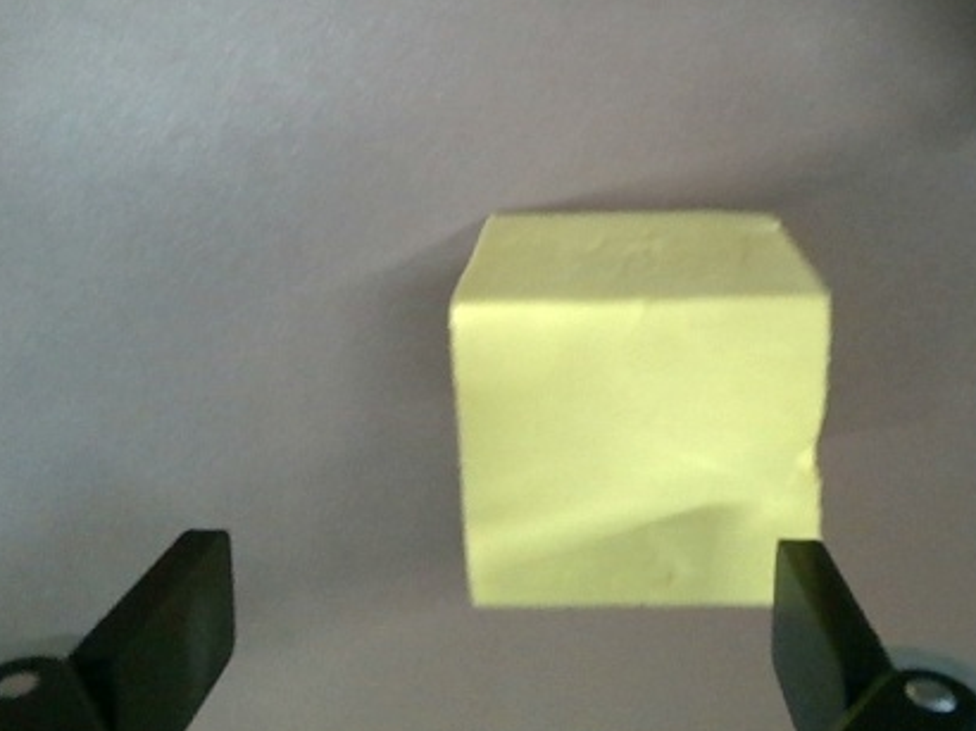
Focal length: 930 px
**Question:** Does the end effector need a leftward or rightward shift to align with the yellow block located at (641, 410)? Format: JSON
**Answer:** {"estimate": "right"}

